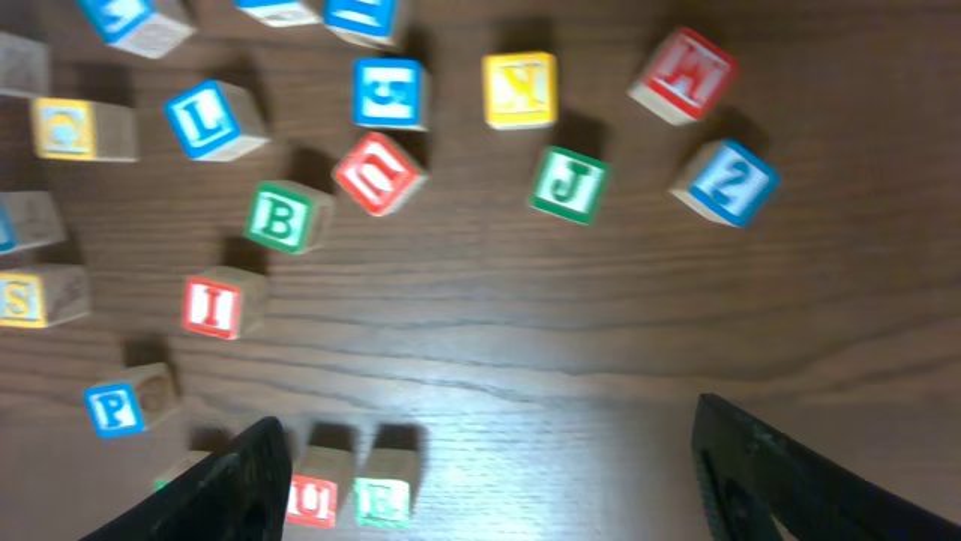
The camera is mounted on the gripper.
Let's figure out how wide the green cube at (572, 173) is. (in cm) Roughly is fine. about 3 cm
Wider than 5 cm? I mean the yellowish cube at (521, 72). no
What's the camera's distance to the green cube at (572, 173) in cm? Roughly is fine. about 23 cm
